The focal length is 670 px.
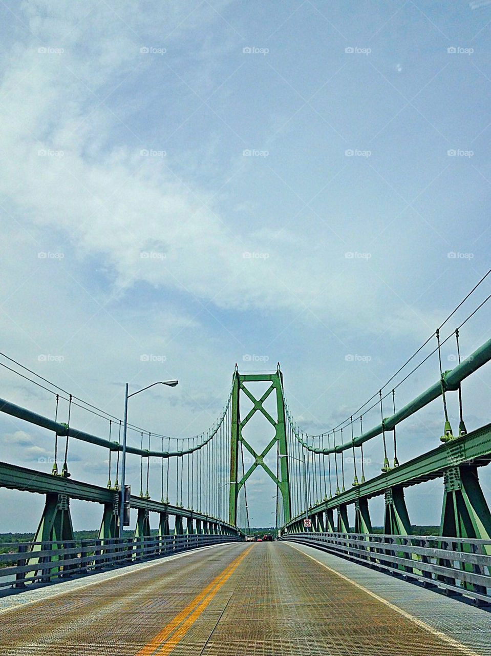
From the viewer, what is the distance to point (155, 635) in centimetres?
848

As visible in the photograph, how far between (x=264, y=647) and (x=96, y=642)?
215 centimetres

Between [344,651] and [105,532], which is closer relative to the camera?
[344,651]

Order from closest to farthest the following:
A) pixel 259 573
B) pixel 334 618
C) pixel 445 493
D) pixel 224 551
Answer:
pixel 334 618 < pixel 445 493 < pixel 259 573 < pixel 224 551

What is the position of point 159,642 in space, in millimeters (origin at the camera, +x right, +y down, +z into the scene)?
(-1028, 3753, 8016)

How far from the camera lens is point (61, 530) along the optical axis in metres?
20.7

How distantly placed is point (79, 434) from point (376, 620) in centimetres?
2403

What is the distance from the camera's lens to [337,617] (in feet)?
31.8

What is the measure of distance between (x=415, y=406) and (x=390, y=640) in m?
13.4

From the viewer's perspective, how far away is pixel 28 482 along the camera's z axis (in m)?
18.5

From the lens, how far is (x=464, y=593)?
10578 millimetres

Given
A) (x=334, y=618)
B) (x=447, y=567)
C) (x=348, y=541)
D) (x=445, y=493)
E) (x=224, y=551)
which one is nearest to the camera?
(x=334, y=618)

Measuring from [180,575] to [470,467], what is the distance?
933cm

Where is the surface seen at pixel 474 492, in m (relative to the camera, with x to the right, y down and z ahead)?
(4.41, 3.15, 12.89)

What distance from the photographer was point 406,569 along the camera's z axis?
17.0m

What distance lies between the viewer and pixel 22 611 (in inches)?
448

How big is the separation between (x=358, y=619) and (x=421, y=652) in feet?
8.16

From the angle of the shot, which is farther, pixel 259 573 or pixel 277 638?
pixel 259 573

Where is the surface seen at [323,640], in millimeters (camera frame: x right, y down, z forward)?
(917, 3676, 7902)

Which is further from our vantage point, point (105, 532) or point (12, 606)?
point (105, 532)

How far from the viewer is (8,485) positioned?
1739 cm

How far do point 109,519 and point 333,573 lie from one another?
1261 cm

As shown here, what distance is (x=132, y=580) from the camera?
17.1 m
